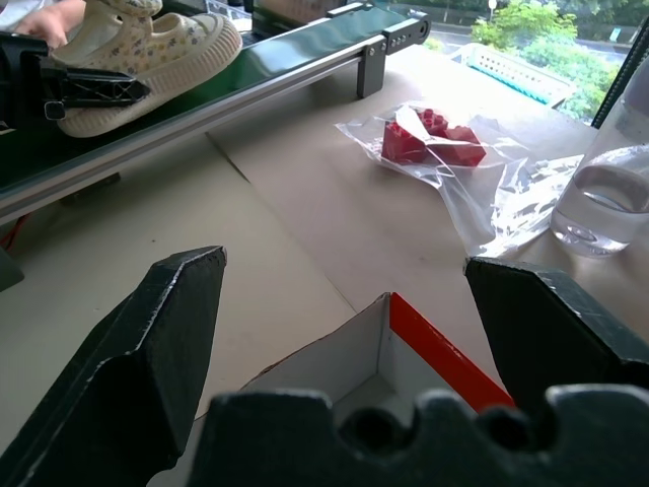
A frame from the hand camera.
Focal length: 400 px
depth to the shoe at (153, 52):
14 inches
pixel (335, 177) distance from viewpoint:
15 inches
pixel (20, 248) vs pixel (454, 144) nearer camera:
pixel (20, 248)
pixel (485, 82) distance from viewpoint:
21 inches
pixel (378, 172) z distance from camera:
16 inches
